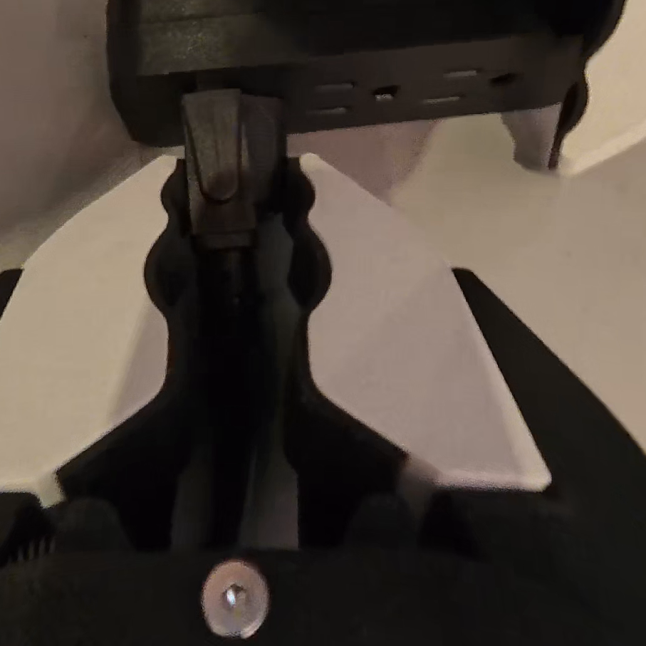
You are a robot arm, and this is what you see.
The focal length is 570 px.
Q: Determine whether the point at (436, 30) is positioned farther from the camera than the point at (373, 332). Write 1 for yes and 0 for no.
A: 1
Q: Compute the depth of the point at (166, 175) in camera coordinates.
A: 0.113 meters
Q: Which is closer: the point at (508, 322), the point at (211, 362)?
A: the point at (508, 322)
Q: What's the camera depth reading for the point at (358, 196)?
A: 0.113 meters
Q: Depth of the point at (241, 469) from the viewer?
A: 0.140 meters
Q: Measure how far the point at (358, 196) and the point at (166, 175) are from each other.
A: 0.040 meters
